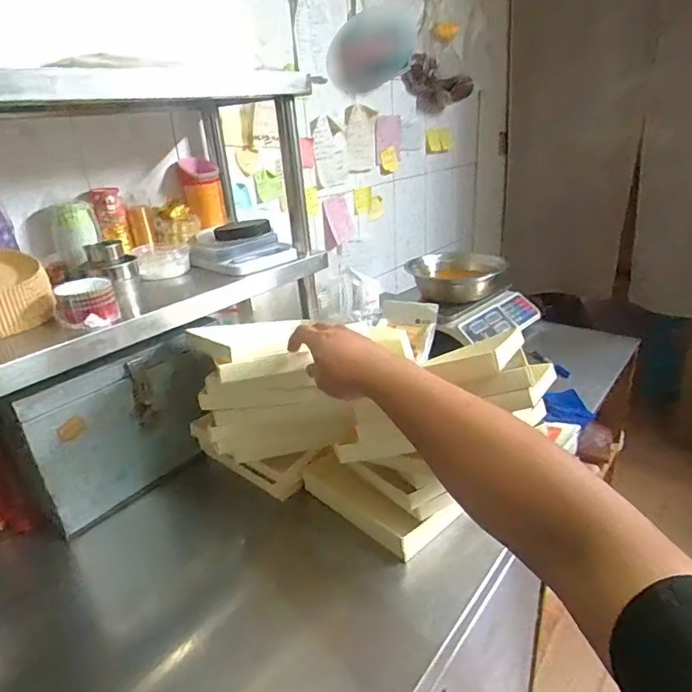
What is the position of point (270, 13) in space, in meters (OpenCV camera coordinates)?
(-0.172, -0.752, 1.135)

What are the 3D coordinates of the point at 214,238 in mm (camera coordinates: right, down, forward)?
(-255, -208, 974)

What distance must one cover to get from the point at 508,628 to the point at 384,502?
596 millimetres

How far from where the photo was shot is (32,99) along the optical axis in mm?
852

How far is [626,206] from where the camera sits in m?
1.975

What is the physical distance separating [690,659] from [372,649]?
40.5 centimetres

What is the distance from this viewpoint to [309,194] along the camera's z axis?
1.343 metres

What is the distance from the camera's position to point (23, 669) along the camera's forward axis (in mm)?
767

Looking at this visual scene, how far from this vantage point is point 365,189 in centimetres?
152.4

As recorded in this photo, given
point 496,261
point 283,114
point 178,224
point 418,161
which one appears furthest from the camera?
point 418,161

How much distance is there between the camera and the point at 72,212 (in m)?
0.858

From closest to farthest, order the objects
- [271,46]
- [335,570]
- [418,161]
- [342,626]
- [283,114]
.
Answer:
[342,626]
[335,570]
[283,114]
[271,46]
[418,161]

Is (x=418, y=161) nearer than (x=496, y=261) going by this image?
No

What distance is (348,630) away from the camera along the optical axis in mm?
633

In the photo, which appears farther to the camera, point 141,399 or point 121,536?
point 121,536

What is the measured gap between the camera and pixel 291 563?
28.73 inches

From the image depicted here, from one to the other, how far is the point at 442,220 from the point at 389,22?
0.735 m

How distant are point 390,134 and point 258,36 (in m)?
0.531

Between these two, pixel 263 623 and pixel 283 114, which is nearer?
pixel 263 623

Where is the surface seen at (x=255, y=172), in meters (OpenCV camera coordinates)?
(-0.219, -0.422, 1.221)

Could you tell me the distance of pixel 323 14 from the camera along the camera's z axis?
125.1 cm

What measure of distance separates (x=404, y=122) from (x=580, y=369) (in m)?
0.936

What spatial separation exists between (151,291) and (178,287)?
5.0cm
